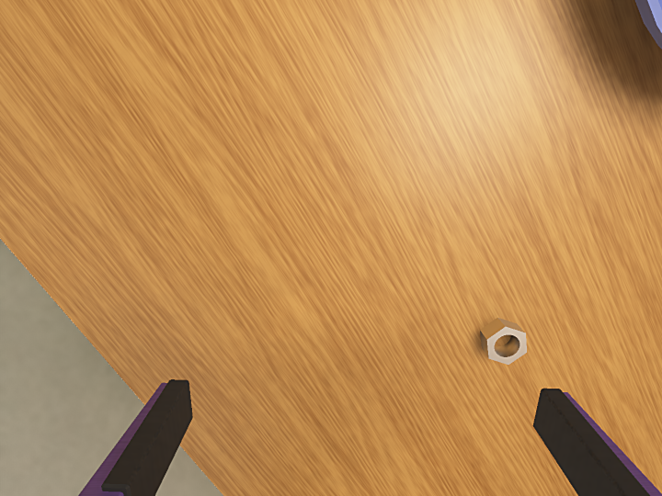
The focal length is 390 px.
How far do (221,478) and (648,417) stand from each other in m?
0.250

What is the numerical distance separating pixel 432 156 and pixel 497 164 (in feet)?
0.101

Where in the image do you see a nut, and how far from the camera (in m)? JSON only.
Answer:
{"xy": [509, 347], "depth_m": 0.205}

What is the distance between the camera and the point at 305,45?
0.168m

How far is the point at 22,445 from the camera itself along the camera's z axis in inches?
12.14

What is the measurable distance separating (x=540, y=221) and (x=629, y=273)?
0.055m

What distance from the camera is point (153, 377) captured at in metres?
0.216

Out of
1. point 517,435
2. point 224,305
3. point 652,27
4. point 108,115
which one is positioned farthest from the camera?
point 517,435

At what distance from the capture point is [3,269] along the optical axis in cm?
36.9

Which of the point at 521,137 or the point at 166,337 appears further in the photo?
the point at 166,337

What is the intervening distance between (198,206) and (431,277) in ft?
0.394

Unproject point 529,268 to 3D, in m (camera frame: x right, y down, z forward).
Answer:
(0.099, 0.010, 0.197)

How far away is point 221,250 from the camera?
19.5cm

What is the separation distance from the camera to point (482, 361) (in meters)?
0.212

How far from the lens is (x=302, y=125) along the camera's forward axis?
0.177 meters

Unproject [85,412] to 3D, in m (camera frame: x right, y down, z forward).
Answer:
(-0.231, 0.156, 0.371)

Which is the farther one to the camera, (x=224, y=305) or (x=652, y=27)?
(x=224, y=305)

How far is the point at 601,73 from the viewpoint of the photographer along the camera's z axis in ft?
0.559
